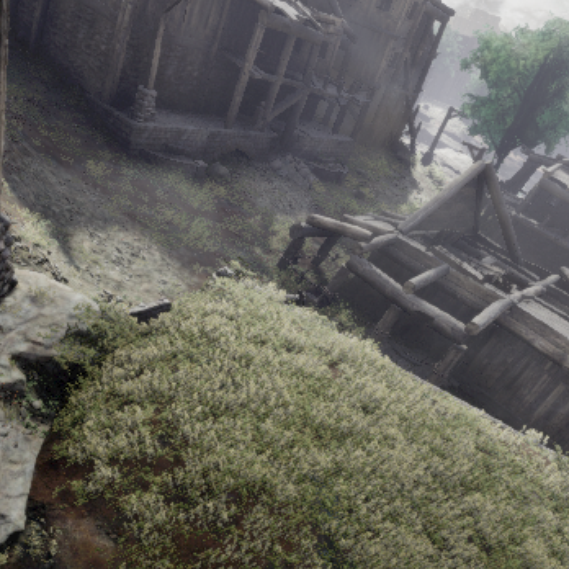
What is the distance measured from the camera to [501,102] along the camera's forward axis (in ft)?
138

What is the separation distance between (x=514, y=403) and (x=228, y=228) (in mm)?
11819

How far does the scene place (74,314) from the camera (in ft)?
29.6

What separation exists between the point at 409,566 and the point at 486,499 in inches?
83.7

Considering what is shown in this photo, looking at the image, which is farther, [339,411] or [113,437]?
[339,411]

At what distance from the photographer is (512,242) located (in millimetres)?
22731

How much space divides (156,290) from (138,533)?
986cm

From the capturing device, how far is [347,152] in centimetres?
3245

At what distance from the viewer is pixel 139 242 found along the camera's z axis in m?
16.7

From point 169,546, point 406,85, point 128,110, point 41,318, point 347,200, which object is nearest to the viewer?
point 169,546

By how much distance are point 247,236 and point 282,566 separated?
51.2ft

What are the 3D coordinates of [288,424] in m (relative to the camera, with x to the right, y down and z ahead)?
(0.05, 2.07, 7.51)

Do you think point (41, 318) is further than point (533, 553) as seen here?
Yes

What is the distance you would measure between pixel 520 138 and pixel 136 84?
102ft

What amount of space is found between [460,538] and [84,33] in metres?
22.5

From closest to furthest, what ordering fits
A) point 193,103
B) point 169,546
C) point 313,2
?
point 169,546
point 193,103
point 313,2

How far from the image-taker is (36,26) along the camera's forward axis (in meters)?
22.8

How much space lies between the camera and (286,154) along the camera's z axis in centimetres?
2862

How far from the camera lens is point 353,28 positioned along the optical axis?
3525 centimetres

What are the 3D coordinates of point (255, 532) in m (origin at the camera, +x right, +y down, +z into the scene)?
(-0.36, 3.04, 6.13)

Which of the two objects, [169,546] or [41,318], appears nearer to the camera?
[169,546]

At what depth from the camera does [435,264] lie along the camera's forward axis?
60.2ft

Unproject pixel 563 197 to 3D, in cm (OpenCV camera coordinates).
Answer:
(1561, -475, 3080)
